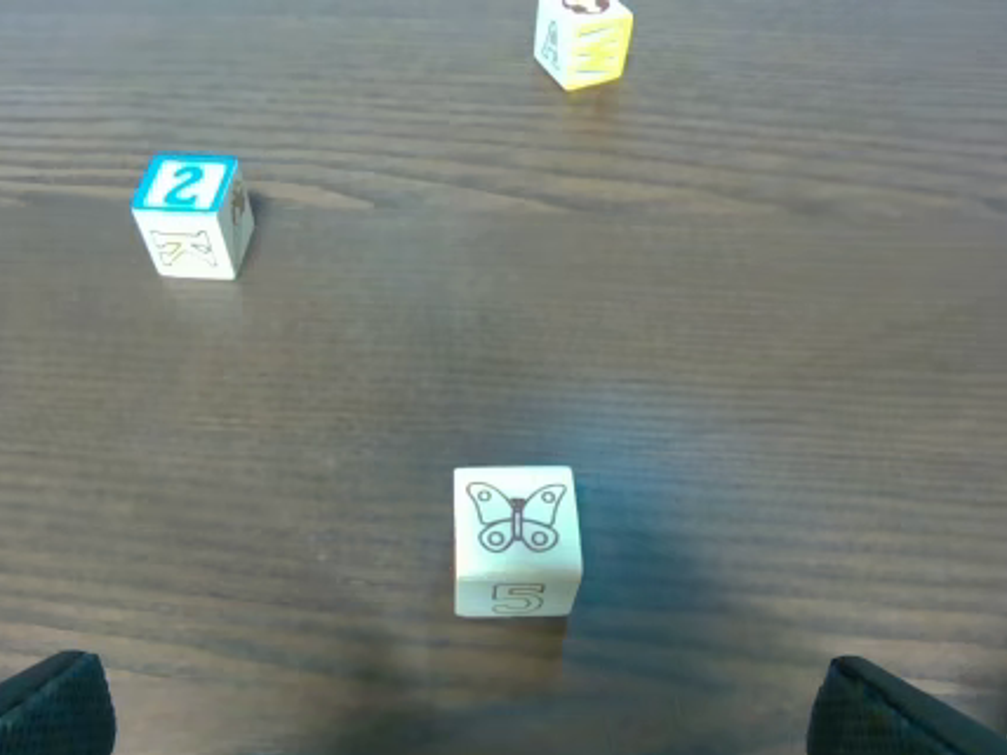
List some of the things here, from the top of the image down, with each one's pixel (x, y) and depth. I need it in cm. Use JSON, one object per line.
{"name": "white toy block", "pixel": [191, 212], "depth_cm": 24.7}
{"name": "white toy block", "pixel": [518, 551], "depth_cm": 17.9}

